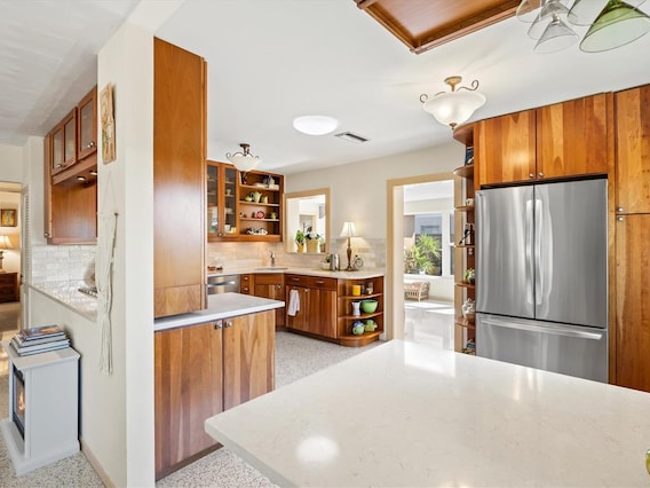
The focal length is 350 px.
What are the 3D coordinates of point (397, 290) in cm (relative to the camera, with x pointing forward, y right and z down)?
(482, 102, 65)

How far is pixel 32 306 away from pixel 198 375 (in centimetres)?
280

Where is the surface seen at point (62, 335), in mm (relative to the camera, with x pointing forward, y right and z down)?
(2443, -1839, 637)

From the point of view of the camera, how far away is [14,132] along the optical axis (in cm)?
355

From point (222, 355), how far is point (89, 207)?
2.61m

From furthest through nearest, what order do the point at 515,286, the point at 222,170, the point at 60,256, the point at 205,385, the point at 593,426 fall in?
the point at 222,170
the point at 60,256
the point at 515,286
the point at 205,385
the point at 593,426

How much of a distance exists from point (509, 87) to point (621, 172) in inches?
38.9

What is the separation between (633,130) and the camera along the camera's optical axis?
7.56 ft

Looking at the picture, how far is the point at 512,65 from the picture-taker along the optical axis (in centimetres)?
232

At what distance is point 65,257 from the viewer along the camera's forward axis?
12.9 feet

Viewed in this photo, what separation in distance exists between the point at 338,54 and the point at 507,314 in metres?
2.23

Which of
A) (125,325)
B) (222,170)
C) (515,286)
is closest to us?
(125,325)

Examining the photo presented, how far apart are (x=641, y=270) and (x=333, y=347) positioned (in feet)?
10.5

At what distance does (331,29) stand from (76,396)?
9.08 feet

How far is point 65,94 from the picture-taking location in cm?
264

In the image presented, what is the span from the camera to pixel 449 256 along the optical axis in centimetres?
821

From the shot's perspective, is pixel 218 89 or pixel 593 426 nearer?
pixel 593 426

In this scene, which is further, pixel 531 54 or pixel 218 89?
pixel 218 89

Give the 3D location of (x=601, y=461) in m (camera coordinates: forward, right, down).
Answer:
(0.68, 0.55, 0.43)

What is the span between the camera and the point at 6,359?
13.3 feet

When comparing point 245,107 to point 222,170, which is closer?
point 245,107

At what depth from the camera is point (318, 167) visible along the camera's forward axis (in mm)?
5548

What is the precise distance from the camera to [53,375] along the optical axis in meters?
2.18
